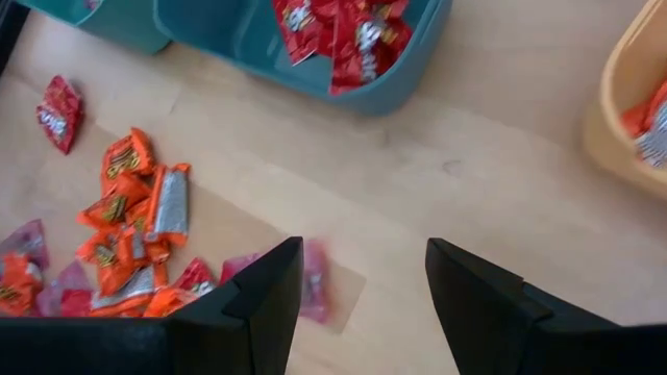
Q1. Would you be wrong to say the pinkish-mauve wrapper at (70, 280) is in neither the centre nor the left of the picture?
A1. yes

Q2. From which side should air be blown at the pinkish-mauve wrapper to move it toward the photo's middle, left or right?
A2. left

